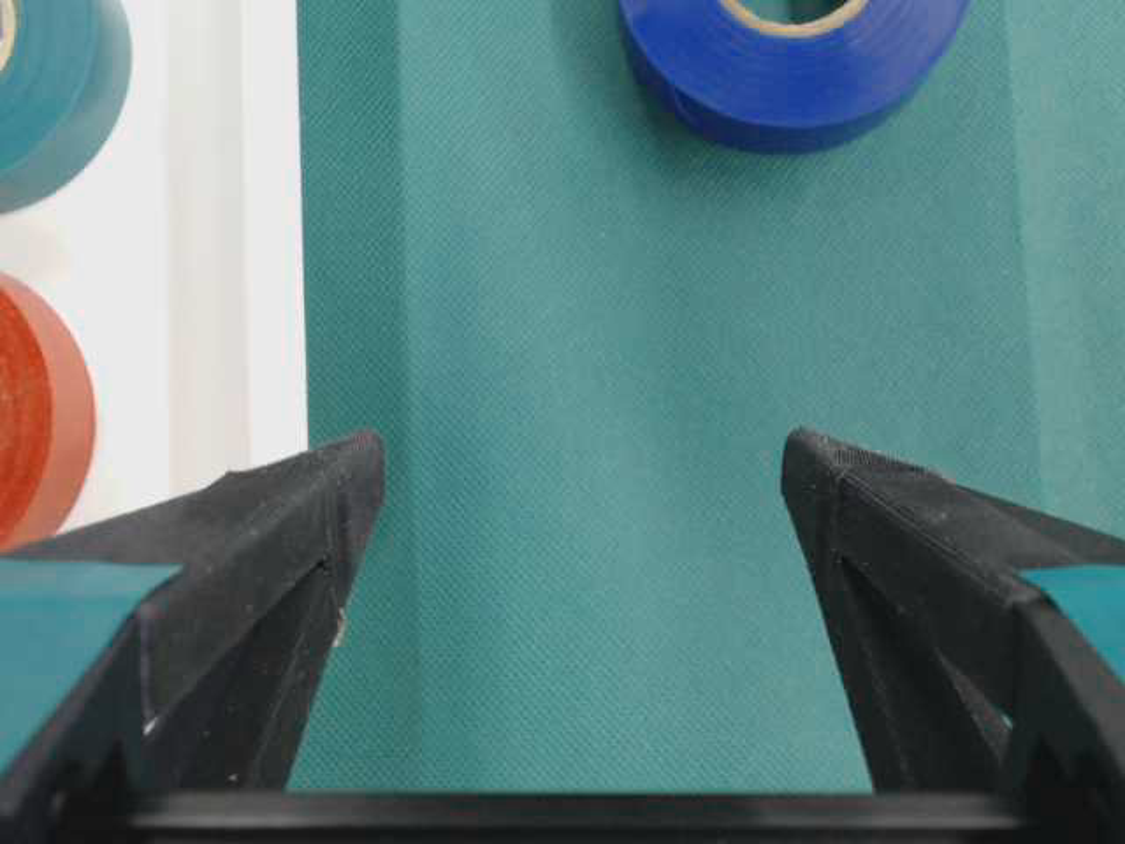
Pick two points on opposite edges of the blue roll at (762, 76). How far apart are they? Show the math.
Actual size ≈ 5.8 cm
Opposite edges: (638, 76), (925, 76)
Size in pixels = 925 − 638 = 287 px
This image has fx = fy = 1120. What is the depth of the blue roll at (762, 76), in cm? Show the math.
Distance = focal length × actual size ÷ size in pixels = 1120 × 5.8 ÷ 287 = 22.6 cm
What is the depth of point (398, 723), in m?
0.229
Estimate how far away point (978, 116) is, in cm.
23.9
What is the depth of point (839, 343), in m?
0.235
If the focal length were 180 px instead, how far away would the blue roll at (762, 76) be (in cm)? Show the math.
Distance = focal length × actual size ÷ size in pixels = 180 × 5.8 ÷ 287 = 3.6 cm
